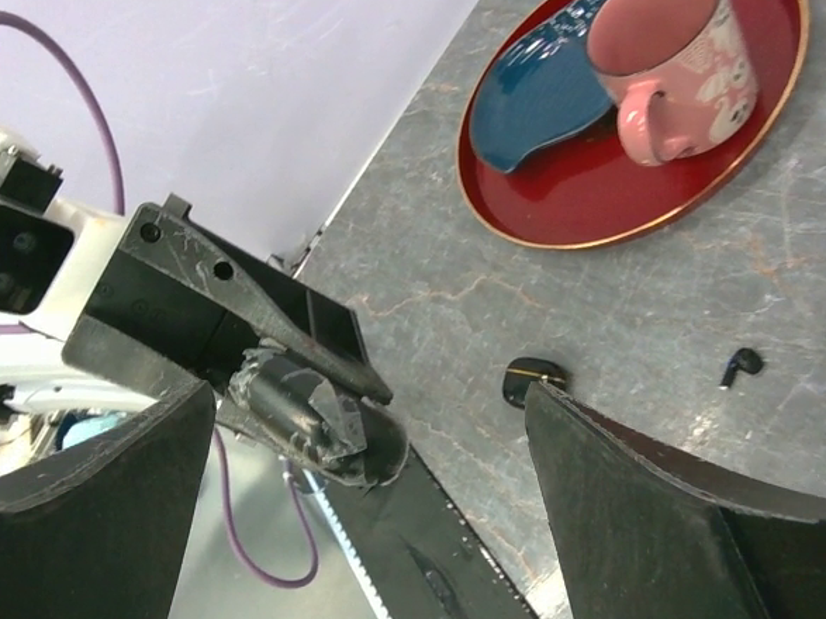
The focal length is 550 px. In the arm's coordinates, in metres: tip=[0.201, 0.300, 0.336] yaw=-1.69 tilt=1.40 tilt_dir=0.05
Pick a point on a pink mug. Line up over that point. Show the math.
Pink mug: at (667, 52)
Spot straight below the gripper: (699, 508)
Offset right in the picture: about 0.078 m, ignoring height (the point only appears left of the landing spot because of the viewpoint)
Offset up in the picture: about 0.257 m
Picture right, in the arm's axes = (cos(yaw), sin(yaw)) = (cos(-1.69), sin(-1.69)) = (-0.119, -0.993)
Picture up, in the arm's axes = (-sin(yaw), cos(yaw)) = (0.993, -0.119)
Move = offset right * picture right + offset up * picture up = 0.078 * (-0.119, -0.993) + 0.257 * (0.993, -0.119) = (0.246, -0.108) m
Goal = tip + move = (0.201, 0.300) + (0.246, -0.108) = (0.447, 0.192) m
Distance to move = sqrt(0.246^2 + (-0.108)^2) = 0.269 m
Already lined up (within 0.02 m)? 0.269 >= 0.02, so no
